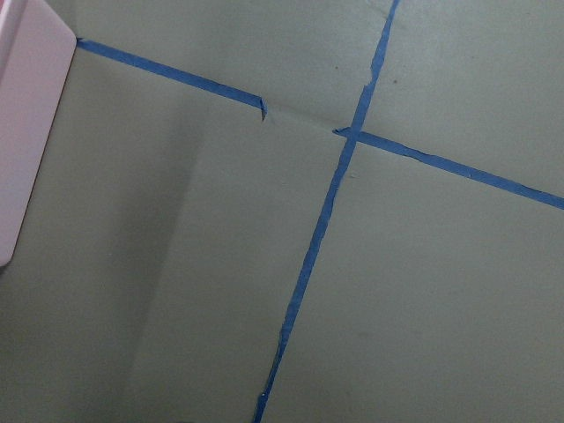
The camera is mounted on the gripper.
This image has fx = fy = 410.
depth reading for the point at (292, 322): 372 millimetres
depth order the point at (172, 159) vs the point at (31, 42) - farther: The point at (172, 159)
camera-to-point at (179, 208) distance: 371 millimetres
